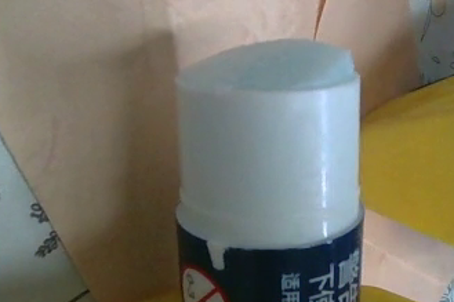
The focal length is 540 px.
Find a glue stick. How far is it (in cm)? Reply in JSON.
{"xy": [269, 214], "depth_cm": 6.0}
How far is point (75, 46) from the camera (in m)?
0.076
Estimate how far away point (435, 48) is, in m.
0.168
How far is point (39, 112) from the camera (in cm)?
7.4
